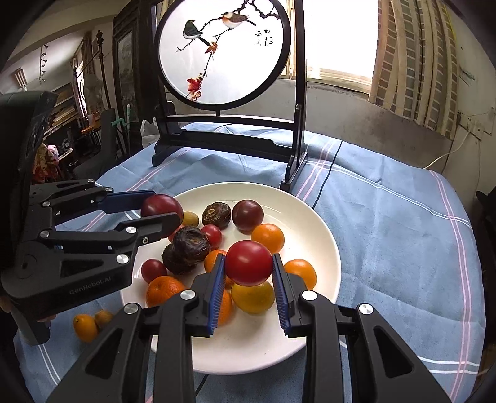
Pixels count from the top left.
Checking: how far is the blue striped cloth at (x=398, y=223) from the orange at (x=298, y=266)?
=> 22 centimeters
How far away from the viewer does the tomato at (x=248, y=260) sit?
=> 11 centimeters
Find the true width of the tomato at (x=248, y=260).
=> 3 centimeters
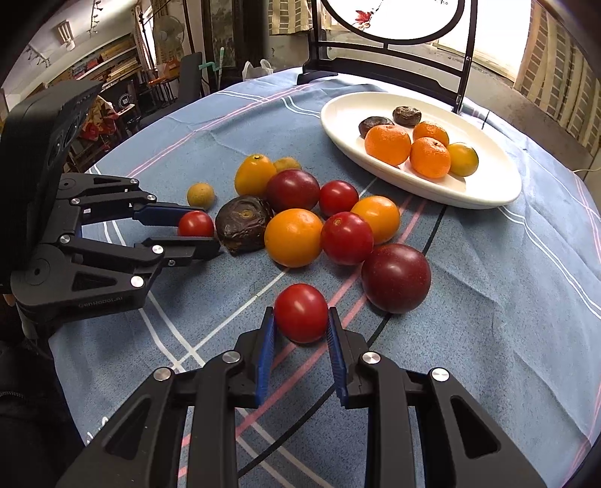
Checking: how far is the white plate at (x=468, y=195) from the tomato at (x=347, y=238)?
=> 11 centimeters
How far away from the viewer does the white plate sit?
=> 14 centimeters
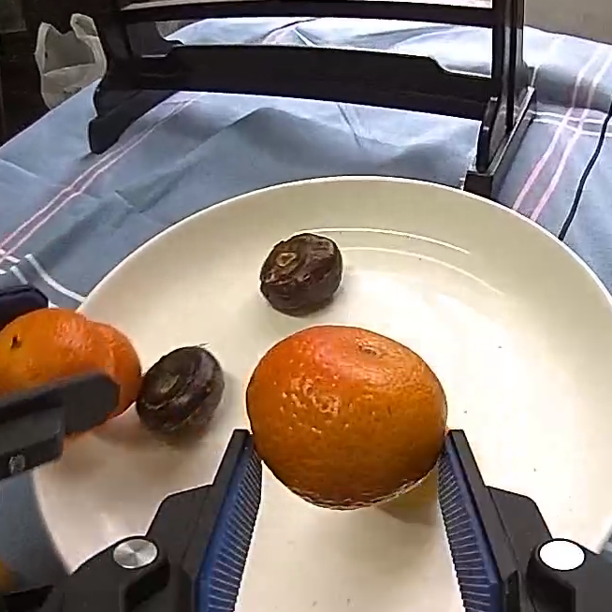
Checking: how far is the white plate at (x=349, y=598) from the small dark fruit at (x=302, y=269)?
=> 15 centimeters
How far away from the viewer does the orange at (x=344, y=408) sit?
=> 11 centimeters
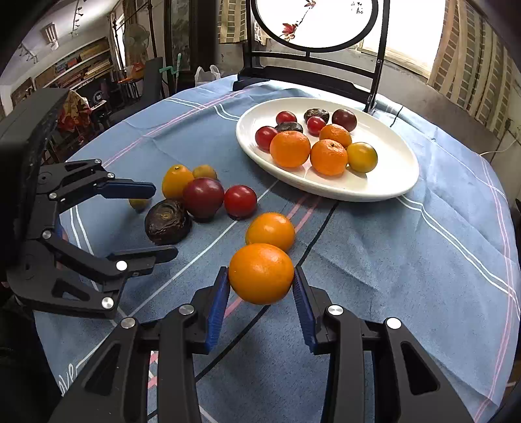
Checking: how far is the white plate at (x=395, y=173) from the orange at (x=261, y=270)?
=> 23 centimeters
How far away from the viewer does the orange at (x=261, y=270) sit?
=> 10 centimeters
